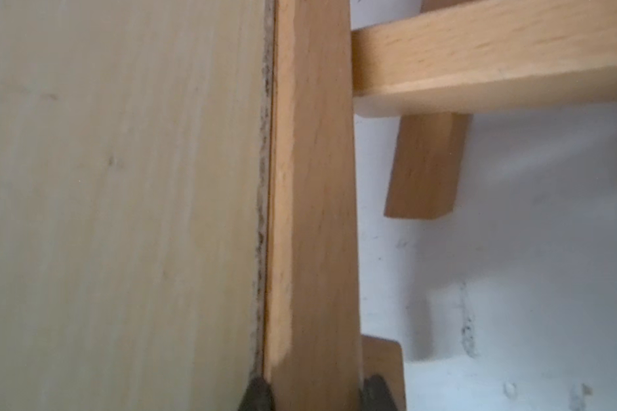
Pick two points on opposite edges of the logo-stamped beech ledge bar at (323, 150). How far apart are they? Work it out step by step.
Physical size ≈ 2.0 cm
Endpoints: (271, 149), (354, 151)
Size in the image = √((354 − 271)² + (151 − 149)²) = 83 px
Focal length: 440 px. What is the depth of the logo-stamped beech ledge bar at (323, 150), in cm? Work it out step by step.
Distance from the camera = focal length × physical size / size in the image = 440 × 2.0 / 83 = 10.6 cm
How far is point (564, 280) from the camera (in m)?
0.127
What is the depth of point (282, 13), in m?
0.116
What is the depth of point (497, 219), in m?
0.141
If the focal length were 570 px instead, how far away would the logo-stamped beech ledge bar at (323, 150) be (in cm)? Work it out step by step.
Distance from the camera = focal length × physical size / size in the image = 570 × 2.0 / 83 = 13.7 cm
